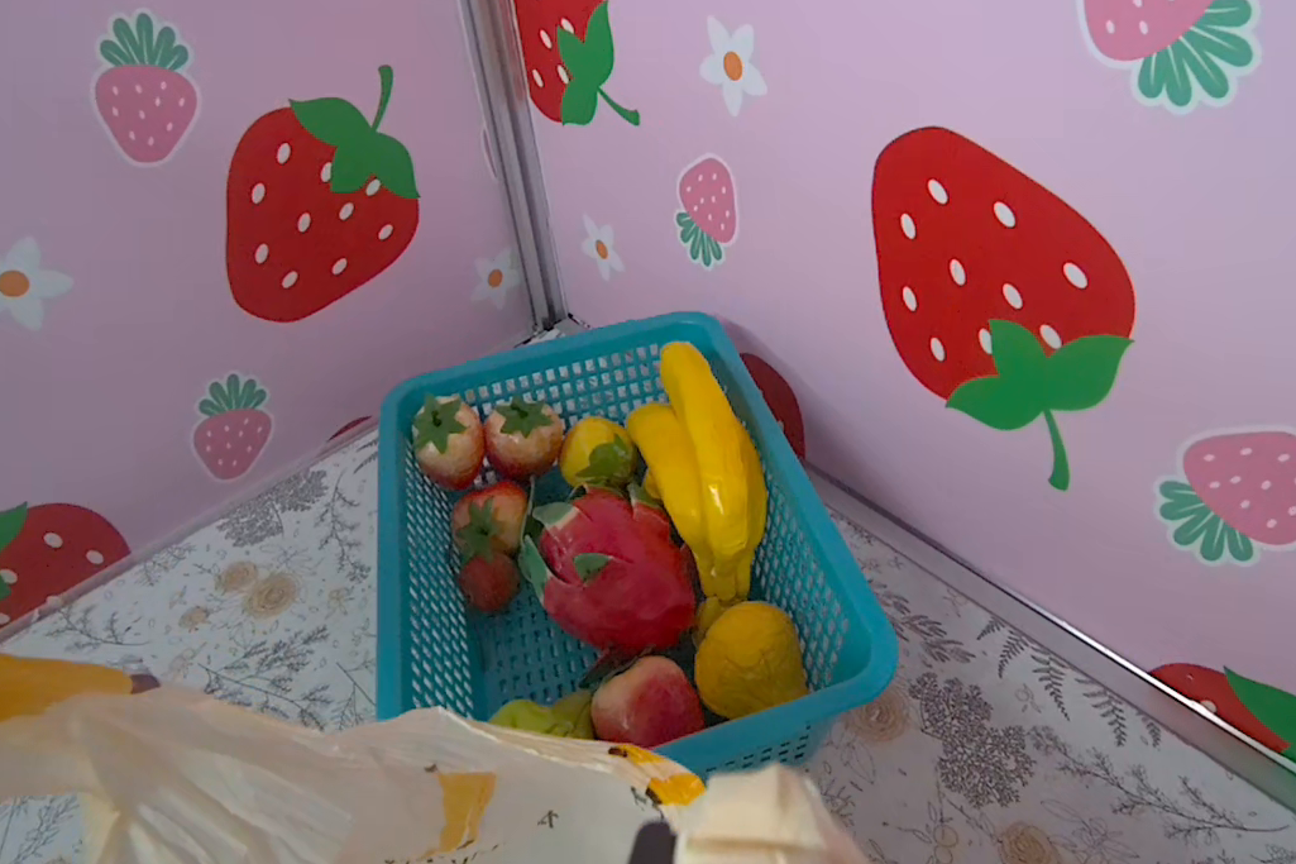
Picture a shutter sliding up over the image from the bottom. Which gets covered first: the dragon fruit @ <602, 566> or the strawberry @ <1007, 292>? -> The dragon fruit
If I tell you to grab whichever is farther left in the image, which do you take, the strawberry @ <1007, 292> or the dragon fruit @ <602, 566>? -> The dragon fruit
